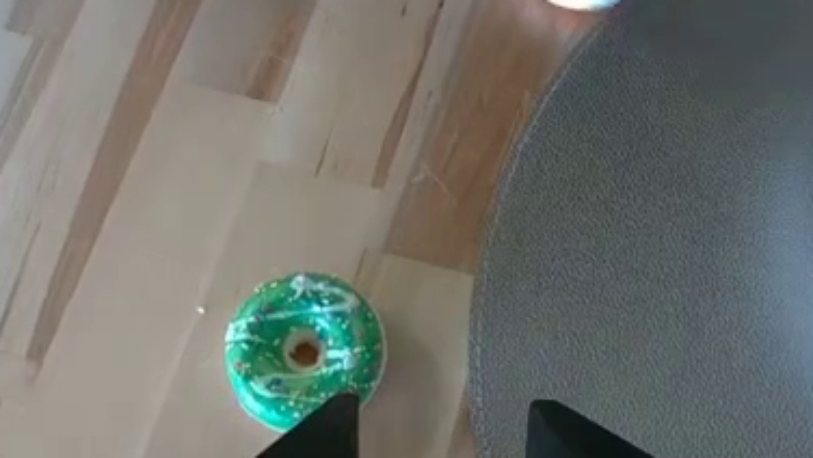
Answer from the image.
Relative to the gripper, the tiny green donut at (303, 346) is on the left.
Measured along the approach axis, the fingertips are short of the tiny green donut at (303, 346) by 4.1 inches.
